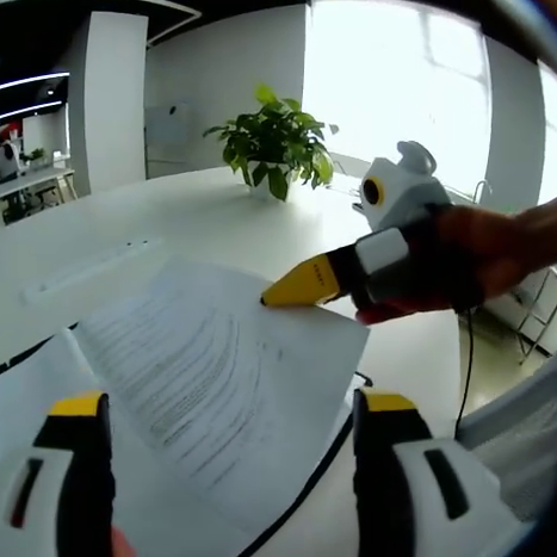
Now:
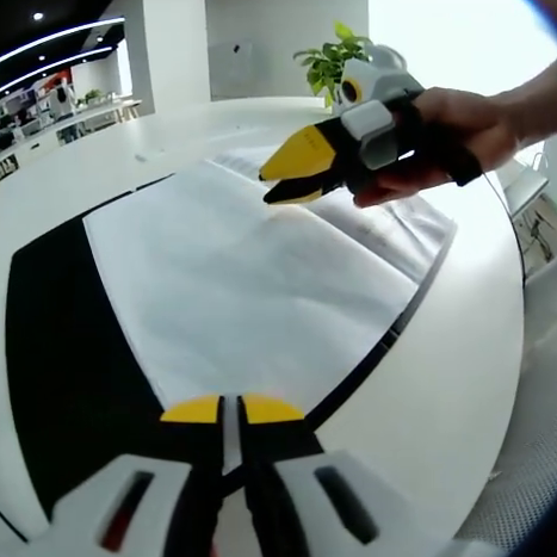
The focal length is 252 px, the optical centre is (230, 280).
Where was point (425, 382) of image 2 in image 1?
out of view
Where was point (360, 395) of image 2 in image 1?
out of view
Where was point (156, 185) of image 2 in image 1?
[22, 363]
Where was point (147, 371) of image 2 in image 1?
out of view
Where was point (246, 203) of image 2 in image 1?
hidden
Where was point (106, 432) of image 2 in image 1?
out of view
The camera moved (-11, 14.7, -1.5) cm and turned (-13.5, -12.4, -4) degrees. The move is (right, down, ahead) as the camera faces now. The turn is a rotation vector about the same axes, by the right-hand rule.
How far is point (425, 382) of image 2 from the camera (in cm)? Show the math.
In image 1: out of view, so can't triangulate
Depth ≈ 11.5 cm
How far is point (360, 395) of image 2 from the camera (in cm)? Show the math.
In image 1: out of view, so can't triangulate
Depth ≈ 11.8 cm
